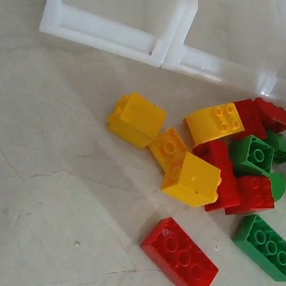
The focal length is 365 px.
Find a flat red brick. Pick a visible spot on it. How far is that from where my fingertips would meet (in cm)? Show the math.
Where the fingertips would meet: at (166, 242), depth ≈ 9.3 cm
Flat red brick: at (180, 256), depth ≈ 30.5 cm
Ahead = object depth - fingertip depth = 30.5 - 9.3 = 21.2 cm
Right of the fingertips ≈ 1.4 cm
Down from the fingertips ≈ 9.3 cm
Straight-line distance = √(ahead² + right² + down²) = √(21.2² + 1.4² + 9.3²) = 23.2 cm
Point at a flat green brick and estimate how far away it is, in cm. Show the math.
Position in the image: (266, 247)
Edges: (254, 262), (279, 235)
Size in the image = √((279 - 254)² + (262 - 235)²) = 37 px
Actual size ≈ 3.7 cm
Depth = focal length · actual size / size in the image = 365 · 3.7 / 37 = 36.5 cm
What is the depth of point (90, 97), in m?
0.343
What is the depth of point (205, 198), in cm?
31.3
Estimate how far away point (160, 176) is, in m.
0.347
